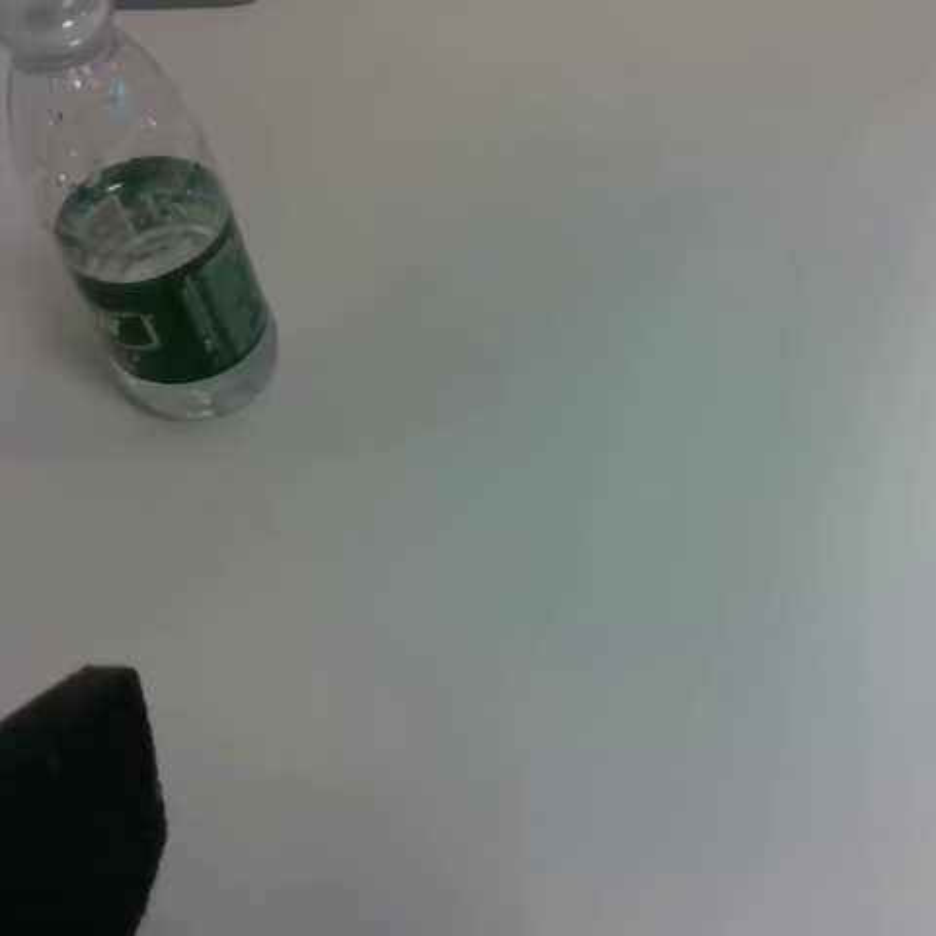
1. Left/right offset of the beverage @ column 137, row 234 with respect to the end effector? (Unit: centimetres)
About 14.7 centimetres to the left, I think.
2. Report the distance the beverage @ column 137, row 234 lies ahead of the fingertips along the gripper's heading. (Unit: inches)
10.0 inches.
